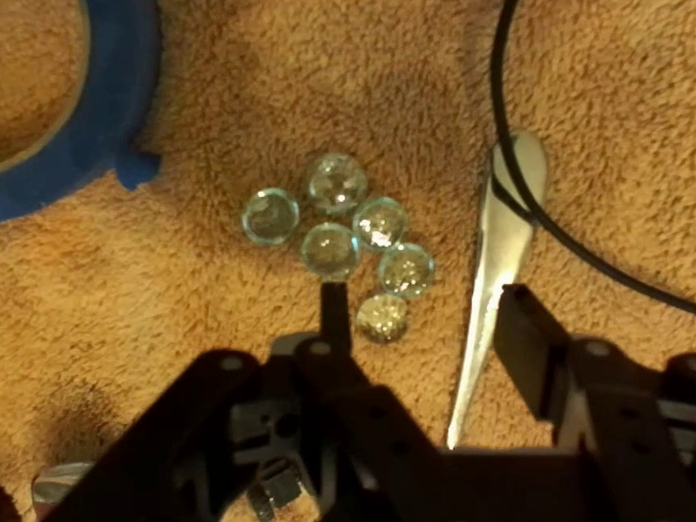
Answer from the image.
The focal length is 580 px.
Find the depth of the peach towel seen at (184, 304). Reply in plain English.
About 19 cm from the camera.
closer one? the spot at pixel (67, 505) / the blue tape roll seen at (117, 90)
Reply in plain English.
The spot at pixel (67, 505) is closer to the camera.
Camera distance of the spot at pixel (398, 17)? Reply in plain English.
About 18 cm.
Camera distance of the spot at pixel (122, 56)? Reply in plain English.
15 cm or so.
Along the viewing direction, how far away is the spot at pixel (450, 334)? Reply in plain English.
About 21 cm from the camera.
